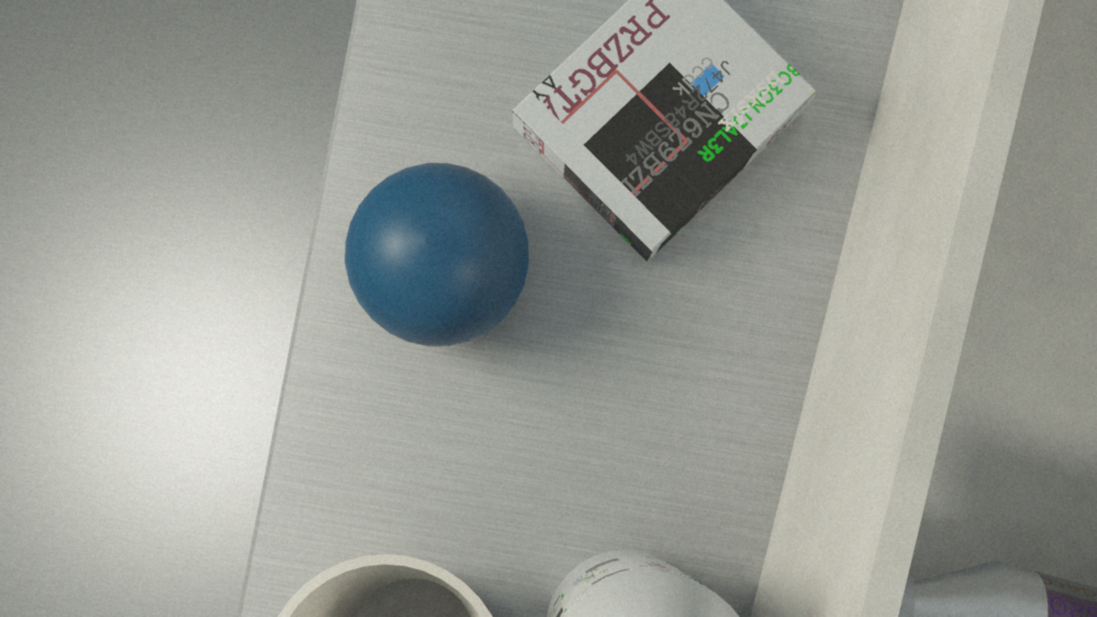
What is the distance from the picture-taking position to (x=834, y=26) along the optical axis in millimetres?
575

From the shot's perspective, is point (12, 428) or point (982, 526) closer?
point (982, 526)

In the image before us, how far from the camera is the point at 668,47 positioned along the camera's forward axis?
544mm

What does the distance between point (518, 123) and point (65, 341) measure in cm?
81.6

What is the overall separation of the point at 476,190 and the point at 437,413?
9.5 cm

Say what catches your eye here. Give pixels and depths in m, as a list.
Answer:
- box (662,113): 0.541 m

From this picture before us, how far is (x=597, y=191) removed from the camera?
0.538 meters

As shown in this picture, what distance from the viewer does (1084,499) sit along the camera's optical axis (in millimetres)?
551

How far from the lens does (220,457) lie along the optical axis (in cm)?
124.4

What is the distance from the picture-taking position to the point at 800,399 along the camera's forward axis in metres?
0.557

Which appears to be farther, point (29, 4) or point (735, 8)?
point (29, 4)

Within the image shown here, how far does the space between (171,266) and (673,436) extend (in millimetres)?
805

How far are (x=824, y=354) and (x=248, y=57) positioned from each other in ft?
2.831

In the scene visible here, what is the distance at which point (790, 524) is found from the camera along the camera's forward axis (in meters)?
0.516

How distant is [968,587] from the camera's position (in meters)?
0.505

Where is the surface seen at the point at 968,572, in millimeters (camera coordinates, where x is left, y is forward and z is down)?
(-148, 514, 93)

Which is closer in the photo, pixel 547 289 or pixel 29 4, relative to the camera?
pixel 547 289

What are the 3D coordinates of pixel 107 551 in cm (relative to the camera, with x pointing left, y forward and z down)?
(37.3, 123.4, 20.6)
